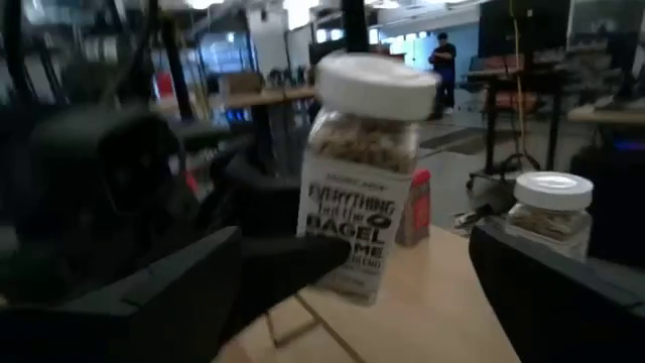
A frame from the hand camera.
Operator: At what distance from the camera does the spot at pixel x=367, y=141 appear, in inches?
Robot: Around 4.8 inches.
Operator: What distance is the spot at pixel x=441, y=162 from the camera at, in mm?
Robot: Roughly 3797 millimeters.
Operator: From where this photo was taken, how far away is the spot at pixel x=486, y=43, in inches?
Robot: It's about 105.7 inches away.
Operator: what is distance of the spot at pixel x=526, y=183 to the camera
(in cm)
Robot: Around 23.6 centimeters.
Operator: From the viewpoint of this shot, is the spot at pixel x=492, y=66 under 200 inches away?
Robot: Yep.
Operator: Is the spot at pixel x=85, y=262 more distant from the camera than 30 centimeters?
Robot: Nope.
